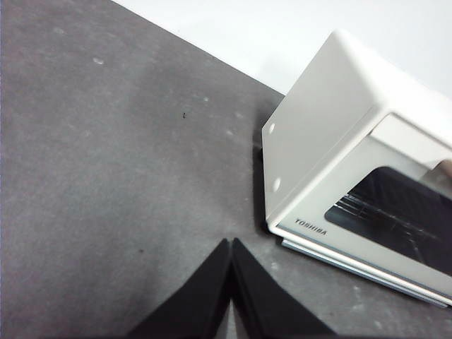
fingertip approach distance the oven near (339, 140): 0.180 m.
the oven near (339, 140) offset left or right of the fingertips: Right: 0.098 m.
